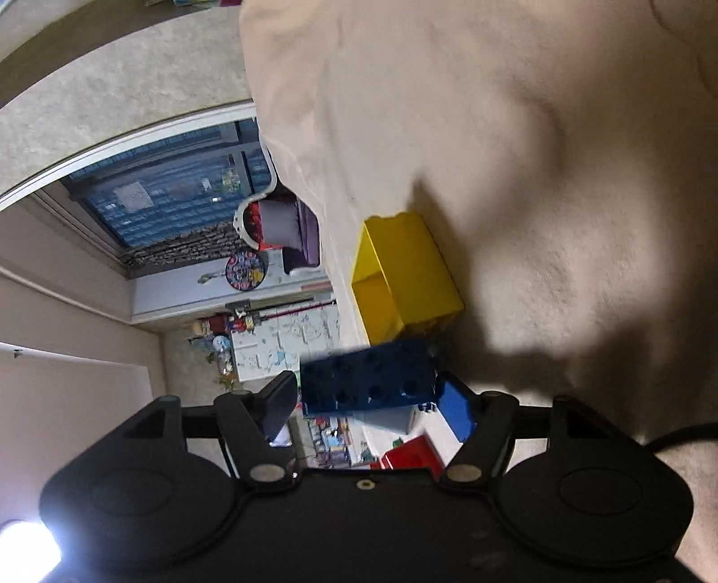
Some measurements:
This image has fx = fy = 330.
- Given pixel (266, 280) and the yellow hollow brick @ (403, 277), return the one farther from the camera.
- Pixel (266, 280) is the farther one.
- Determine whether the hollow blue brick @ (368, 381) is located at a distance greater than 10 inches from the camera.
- no
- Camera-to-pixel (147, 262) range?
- 103.8 inches.
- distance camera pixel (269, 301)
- That's 116.6 inches.
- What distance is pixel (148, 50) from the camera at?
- It's roughly 20.1 inches from the lens.
